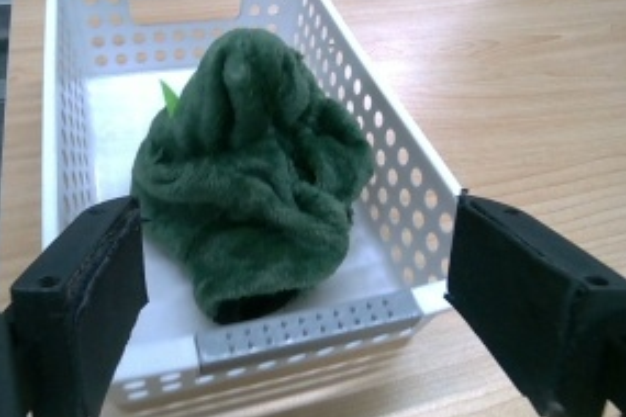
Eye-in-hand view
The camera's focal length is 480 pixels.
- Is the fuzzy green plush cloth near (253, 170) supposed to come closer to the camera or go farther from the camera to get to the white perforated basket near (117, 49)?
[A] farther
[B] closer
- [A]
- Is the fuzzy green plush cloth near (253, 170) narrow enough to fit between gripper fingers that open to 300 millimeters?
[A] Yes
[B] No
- [A]
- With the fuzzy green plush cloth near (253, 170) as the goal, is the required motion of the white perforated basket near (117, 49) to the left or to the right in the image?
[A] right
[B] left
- [A]
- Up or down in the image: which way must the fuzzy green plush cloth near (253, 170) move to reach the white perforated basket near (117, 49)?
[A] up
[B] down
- [A]
